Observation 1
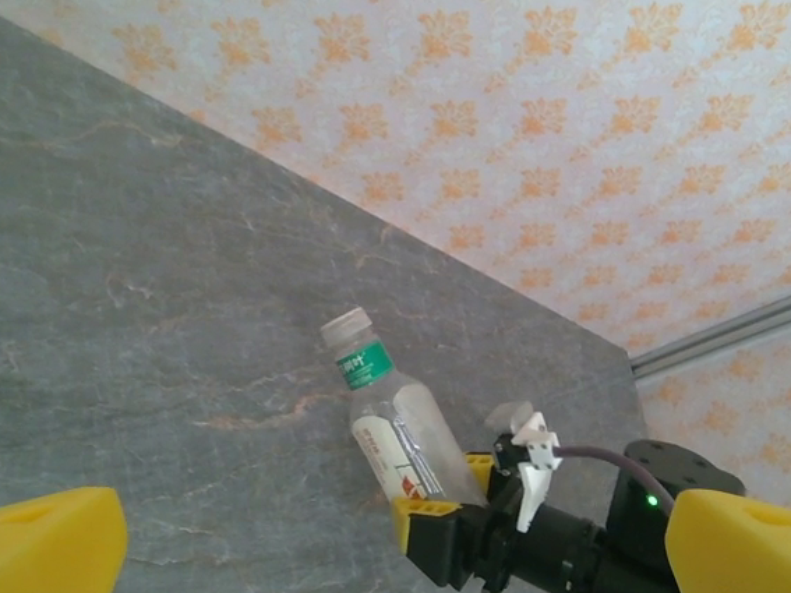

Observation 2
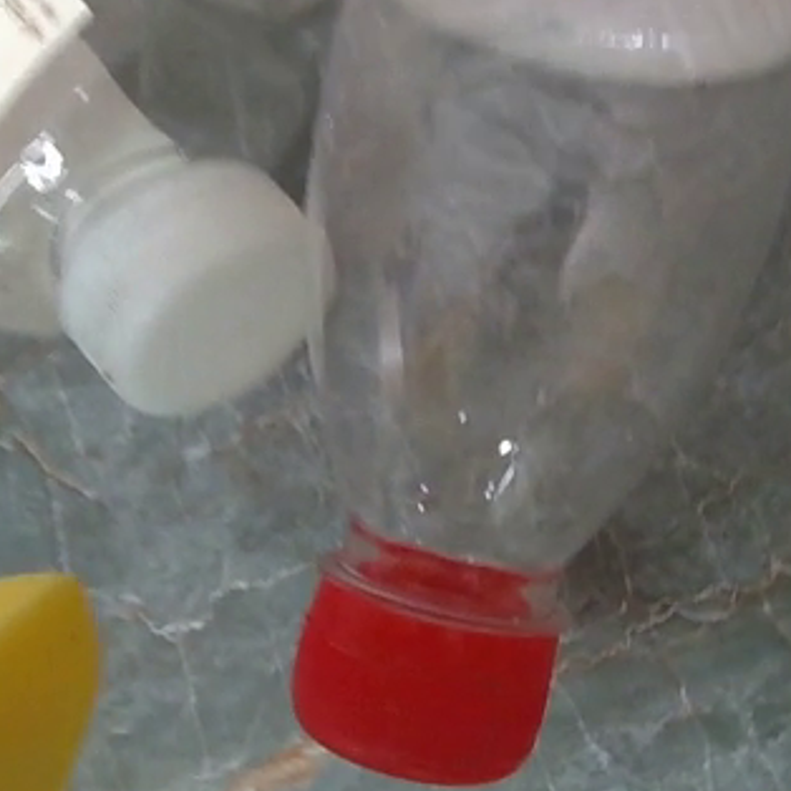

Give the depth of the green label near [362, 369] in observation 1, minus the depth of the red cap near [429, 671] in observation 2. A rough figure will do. 12 in
